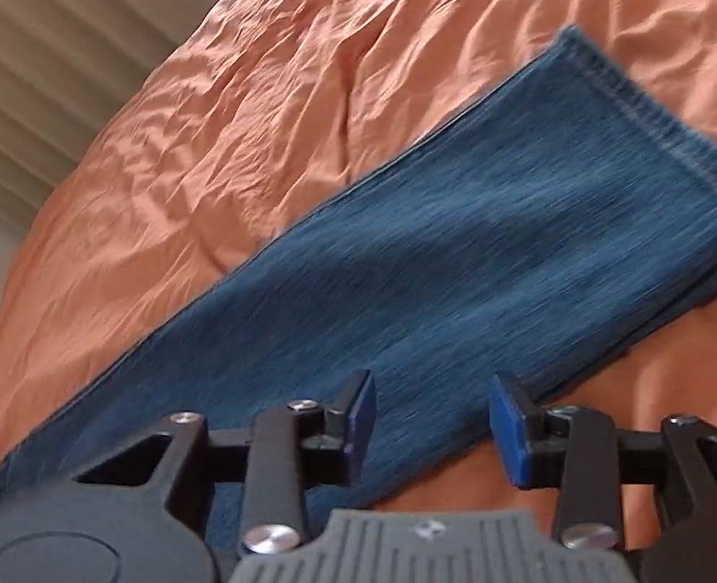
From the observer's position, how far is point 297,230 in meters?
0.363

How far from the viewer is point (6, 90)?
1389 millimetres

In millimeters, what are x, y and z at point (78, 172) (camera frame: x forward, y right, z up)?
(1041, -625, 245)

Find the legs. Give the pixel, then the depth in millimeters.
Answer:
(439, 274), 269 millimeters

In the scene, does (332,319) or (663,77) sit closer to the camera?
(663,77)

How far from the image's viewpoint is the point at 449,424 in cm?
22.4

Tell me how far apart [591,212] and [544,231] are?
24 mm

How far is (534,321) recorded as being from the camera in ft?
0.708

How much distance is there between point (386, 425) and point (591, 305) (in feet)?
0.359

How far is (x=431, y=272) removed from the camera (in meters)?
0.272

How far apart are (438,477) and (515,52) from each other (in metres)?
0.262

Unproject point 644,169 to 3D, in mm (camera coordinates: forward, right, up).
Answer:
(211, 128, 54)

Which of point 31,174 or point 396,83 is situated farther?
point 31,174

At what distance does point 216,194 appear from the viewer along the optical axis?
0.466 metres

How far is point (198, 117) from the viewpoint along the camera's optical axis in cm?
66.2

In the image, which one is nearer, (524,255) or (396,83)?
(524,255)

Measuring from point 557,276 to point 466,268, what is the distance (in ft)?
0.169

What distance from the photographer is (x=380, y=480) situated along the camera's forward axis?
23.6 cm
